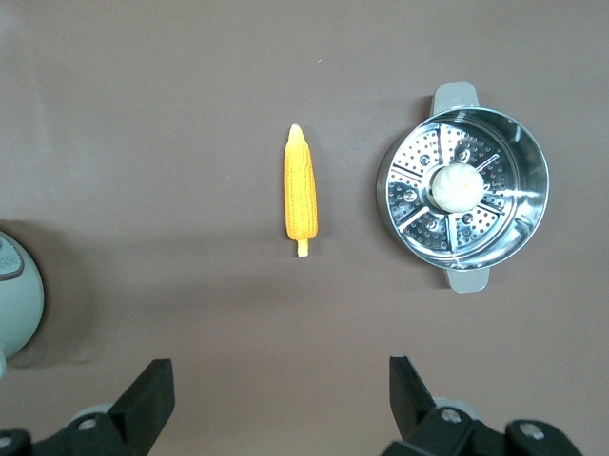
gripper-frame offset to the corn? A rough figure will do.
Right 3 millimetres, then up 67 millimetres, then forward 415 millimetres.
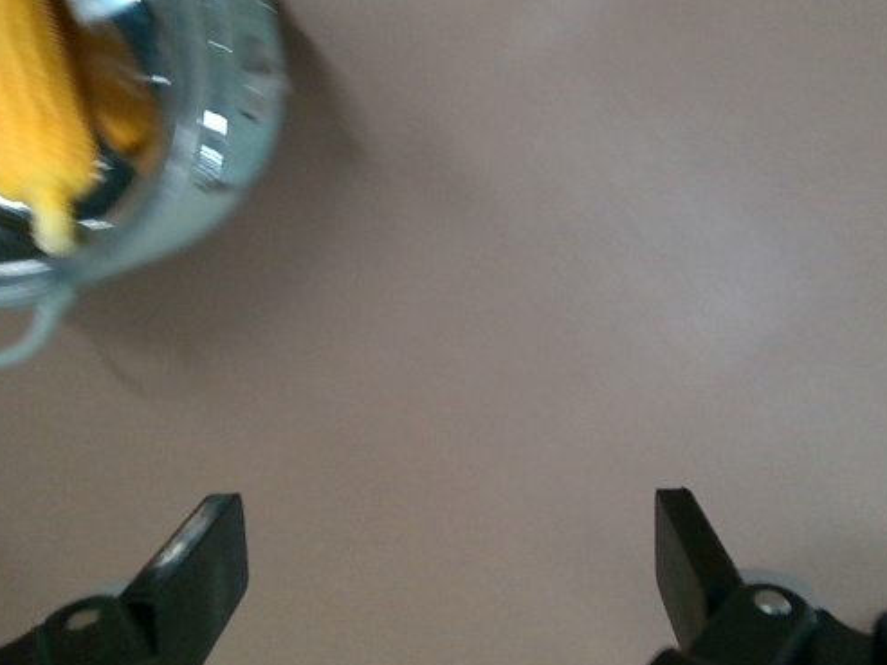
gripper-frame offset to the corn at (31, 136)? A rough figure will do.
Left 216 millimetres, then up 94 millimetres, then forward 189 millimetres.
